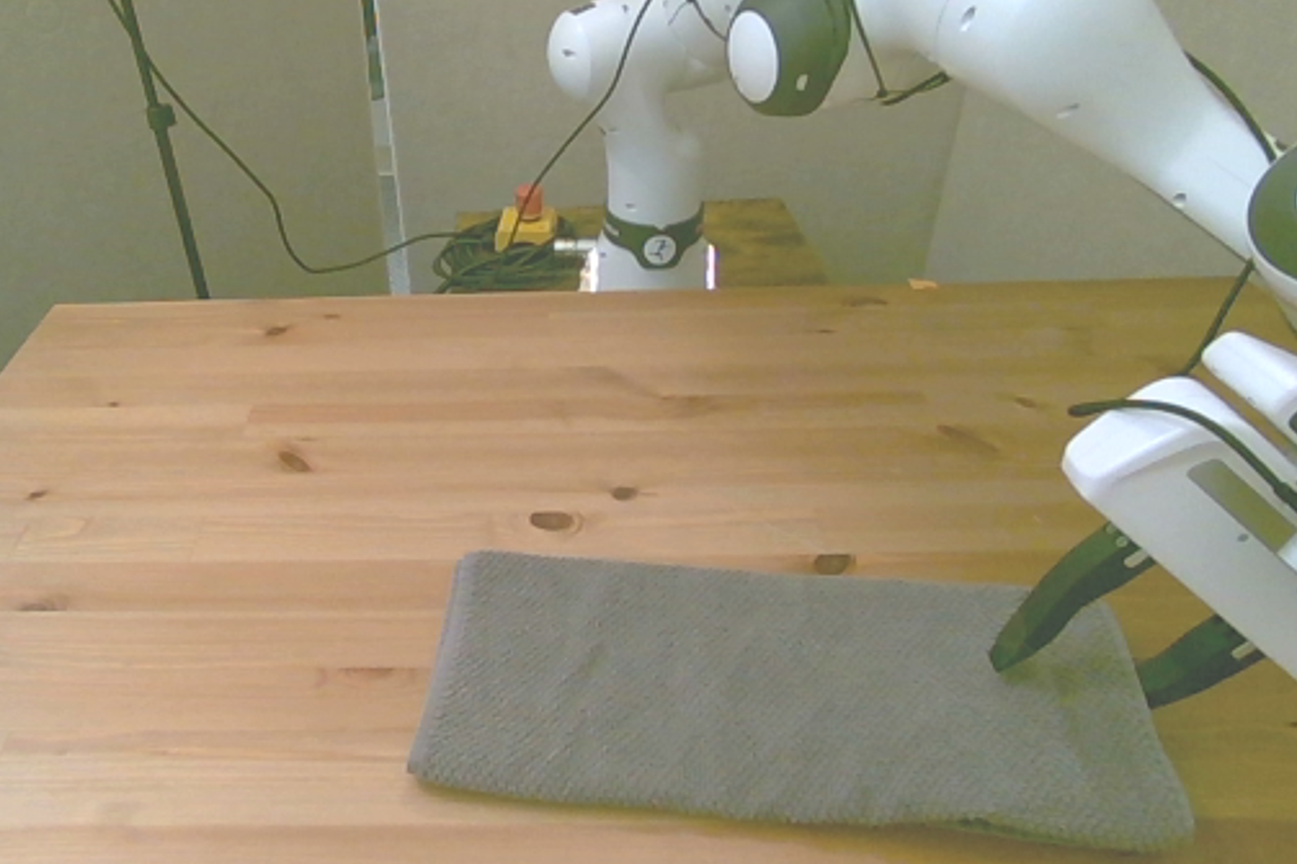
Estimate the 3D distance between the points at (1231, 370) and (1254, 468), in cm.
4.7
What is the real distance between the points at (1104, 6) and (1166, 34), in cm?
4.7
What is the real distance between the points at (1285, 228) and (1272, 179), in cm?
3.2
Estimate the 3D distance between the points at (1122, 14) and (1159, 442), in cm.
29.0
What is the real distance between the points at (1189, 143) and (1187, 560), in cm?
29.1
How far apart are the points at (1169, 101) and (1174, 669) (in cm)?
34.4
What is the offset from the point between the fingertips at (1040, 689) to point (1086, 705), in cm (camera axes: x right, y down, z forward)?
3.1, 1.1, 0.9
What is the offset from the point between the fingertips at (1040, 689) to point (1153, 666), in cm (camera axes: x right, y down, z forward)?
5.6, -1.5, -0.9
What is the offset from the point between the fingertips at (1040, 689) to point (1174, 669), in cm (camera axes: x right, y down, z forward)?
6.0, -1.7, -2.0
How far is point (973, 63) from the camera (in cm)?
66.1
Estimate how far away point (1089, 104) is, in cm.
62.8
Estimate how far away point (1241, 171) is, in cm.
61.2
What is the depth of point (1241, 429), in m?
0.450
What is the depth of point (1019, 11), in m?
0.618
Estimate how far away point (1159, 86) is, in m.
0.620
